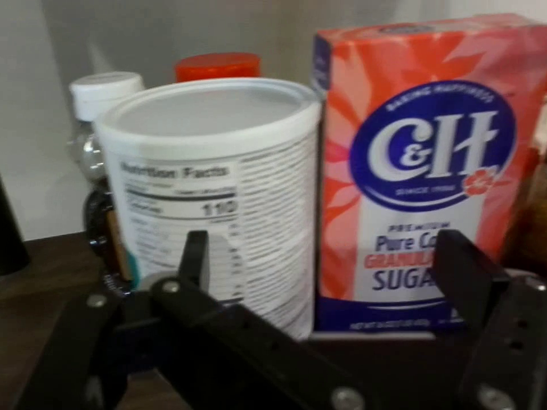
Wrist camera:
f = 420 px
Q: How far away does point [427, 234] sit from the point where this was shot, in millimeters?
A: 218 millimeters
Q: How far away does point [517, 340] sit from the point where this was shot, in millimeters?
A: 91 millimeters
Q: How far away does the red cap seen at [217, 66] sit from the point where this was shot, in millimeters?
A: 246 millimeters
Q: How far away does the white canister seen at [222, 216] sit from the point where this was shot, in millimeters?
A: 165 millimeters
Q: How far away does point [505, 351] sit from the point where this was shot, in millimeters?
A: 86 millimeters
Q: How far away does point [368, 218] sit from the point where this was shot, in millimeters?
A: 211 millimeters
